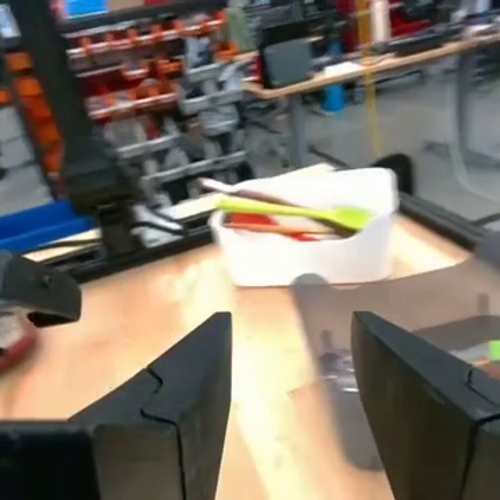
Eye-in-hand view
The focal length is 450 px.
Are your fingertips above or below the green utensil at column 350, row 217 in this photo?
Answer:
Below.
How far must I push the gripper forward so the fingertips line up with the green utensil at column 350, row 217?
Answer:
0.415 m.
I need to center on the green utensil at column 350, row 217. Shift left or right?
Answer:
Right.
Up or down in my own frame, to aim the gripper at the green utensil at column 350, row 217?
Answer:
Down.
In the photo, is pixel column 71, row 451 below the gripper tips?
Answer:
Yes.
